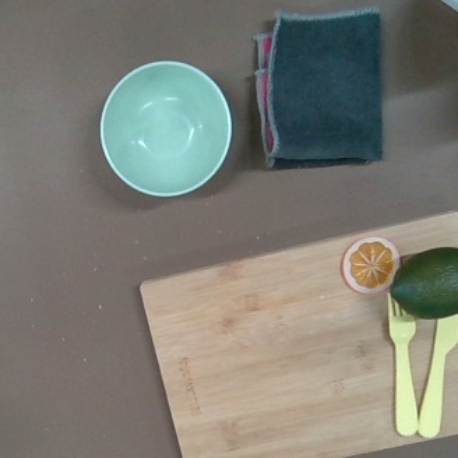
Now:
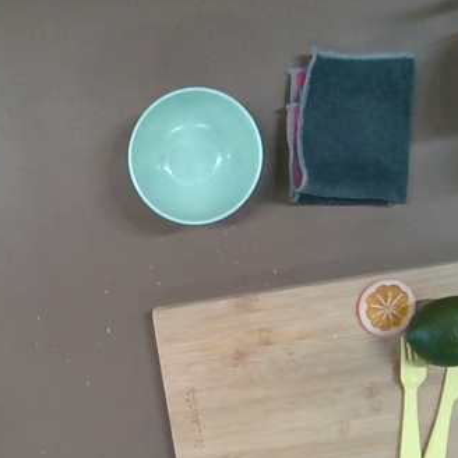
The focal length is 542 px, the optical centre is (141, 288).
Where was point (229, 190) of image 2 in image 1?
[203, 160]
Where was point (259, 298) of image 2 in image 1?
[243, 264]
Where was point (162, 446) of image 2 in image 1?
[161, 416]
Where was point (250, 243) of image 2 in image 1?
[231, 212]
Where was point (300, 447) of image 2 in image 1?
[296, 409]
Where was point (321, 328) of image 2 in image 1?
[307, 290]
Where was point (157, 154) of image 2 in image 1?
[131, 130]
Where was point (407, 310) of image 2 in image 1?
[391, 266]
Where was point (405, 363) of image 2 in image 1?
[394, 319]
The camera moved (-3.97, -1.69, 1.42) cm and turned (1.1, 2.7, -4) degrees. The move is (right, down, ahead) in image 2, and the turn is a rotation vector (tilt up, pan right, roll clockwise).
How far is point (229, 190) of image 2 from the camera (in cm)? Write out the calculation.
Match in image 1: (203, 160)
Lens distortion: small
With the camera's turn undone = (203, 160) rotated by (-1.1, -2.7, 4) degrees = (185, 175)
Shift in x = 185 − 229 = -44 px
Pixels from centre = 185 − 141 = 44 px
Depth = (focal length × move right − pixels from centre × move ahead) / shift = (542 × (-3.97) − 44 × 1.42) / (-44) = (-2151.74 − 62.48) / (-44) = -2214.22 / (-44) = 50.3 cm
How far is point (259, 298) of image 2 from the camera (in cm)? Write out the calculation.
Match in image 1: (243, 264)
Lens distortion: small
With the camera's turn undone = (243, 264) rotated by (-1.1, -2.7, 4) degrees = (218, 281)
Shift in x = 218 − 259 = -41 px
Pixels from centre = 218 − 141 = 77 px
Depth = (focal length × move right − pixels from centre × move ahead) / shift = (542 × (-3.97) − 77 × 1.42) / (-41) = (-2151.74 − 109.34) / (-41) = -2261.08 / (-41) = 55.1 cm
